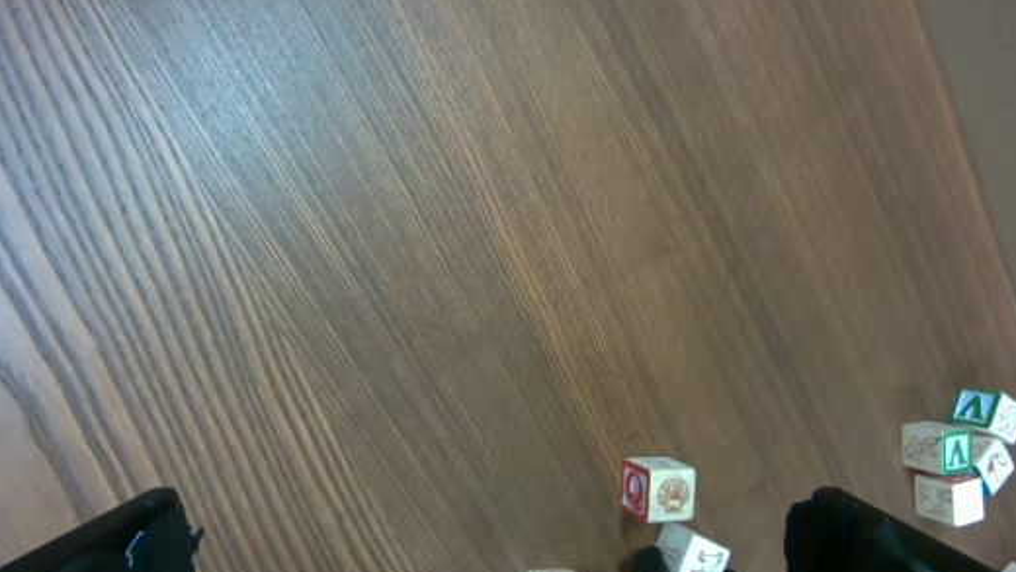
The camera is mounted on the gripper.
- distant one of the pale cube @ x=948, y=494, the horse cube @ x=661, y=481: the pale cube
- the horse cube @ x=661, y=481 physical width: 3.9 cm
